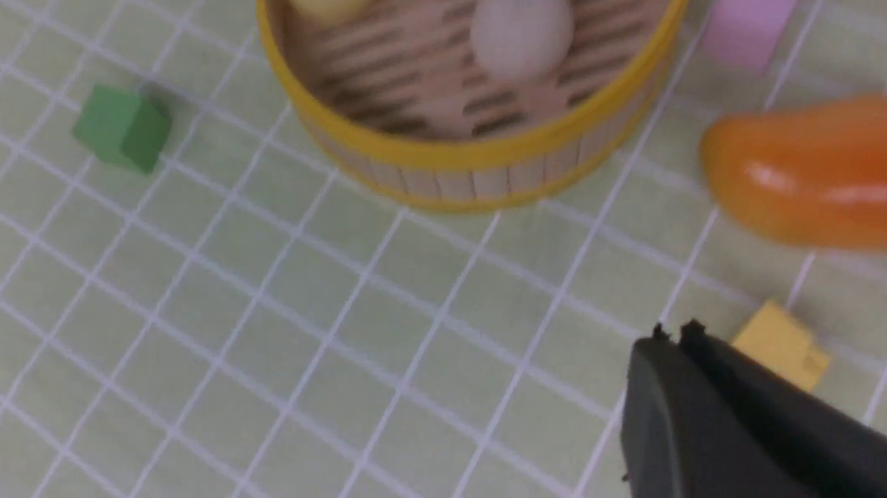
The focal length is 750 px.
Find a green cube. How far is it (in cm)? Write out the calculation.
Position in the image: (122, 124)
Opposite edges: (107, 162), (136, 95)
Span in pixels = √((136 - 107)² + (162 - 95)²) = 73 px
Physical span ≈ 4.6 cm
Depth = focal length × physical span / span in pixels = 750 × 4.6 / 73 = 47.3 cm
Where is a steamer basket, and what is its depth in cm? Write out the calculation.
Position in the image: (459, 142)
Opposite edges: (268, 54), (670, 54)
Span in pixels = 670 - 268 = 402 px
Physical span ≈ 20.2 cm
Depth = focal length × physical span / span in pixels = 750 × 20.2 / 402 = 37.7 cm
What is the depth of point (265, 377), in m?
0.415
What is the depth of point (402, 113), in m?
0.409
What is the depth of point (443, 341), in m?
0.402
